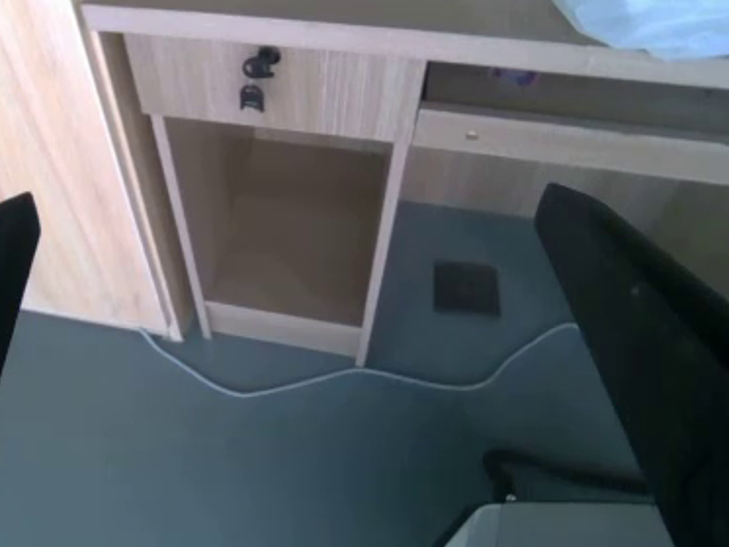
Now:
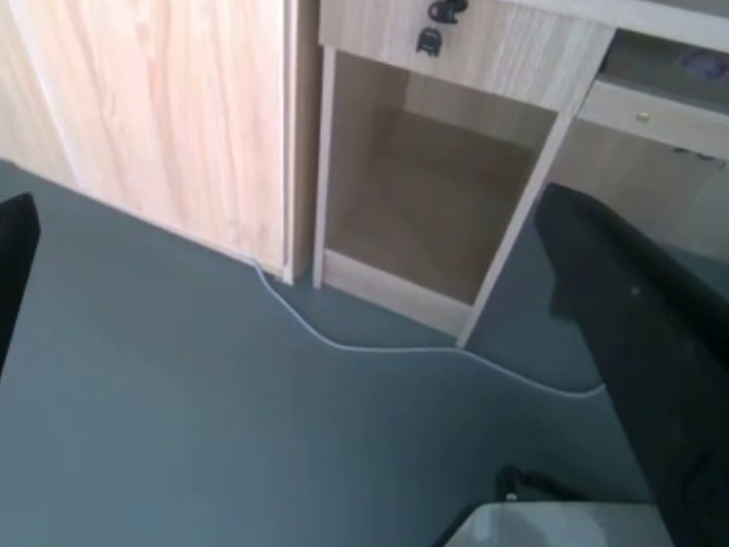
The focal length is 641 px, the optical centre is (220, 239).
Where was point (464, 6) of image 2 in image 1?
[277, 59]
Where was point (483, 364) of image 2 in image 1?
[385, 377]
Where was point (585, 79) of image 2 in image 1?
[410, 109]
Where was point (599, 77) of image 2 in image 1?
[422, 105]
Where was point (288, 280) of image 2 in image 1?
[176, 337]
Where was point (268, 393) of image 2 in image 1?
[179, 464]
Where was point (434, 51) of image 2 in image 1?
[259, 106]
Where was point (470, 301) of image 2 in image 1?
[359, 323]
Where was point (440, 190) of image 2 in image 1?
[307, 214]
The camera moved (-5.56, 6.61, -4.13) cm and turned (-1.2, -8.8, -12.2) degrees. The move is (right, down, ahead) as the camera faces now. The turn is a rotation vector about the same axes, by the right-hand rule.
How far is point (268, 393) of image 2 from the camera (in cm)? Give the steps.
Same point in image 1: (179, 464)
Lens distortion: small
Corrected for the turn = (179, 464) rotated by (1.2, 8.8, 12.2) degrees = (232, 445)
Shift in y = 445 - 393 = 52 px
Pixels from centre = 445 - 239 = 206 px
Depth = (focal length * move down - pixels from centre * move ahead) / shift = (641 * 6.61 - 206 * (-4.13)) / 52 = (4237.01 - (-850.78)) / 52 = 5087.79 / 52 = 97.8 cm
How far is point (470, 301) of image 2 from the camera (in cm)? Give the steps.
Same point in image 1: (359, 323)
Lens distortion: small
Corrected for the turn = (359, 323) rotated by (1.2, 8.8, 12.2) degrees = (444, 352)
Shift in y = 352 - 301 = 51 px
Pixels from centre = 352 - 239 = 113 px
Depth = (focal length * move down - pixels from centre * move ahead) / shift = (641 * 6.61 - 113 * (-4.13)) / 51 = (4237.01 - (-466.69)) / 51 = 4703.7 / 51 = 92.2 cm
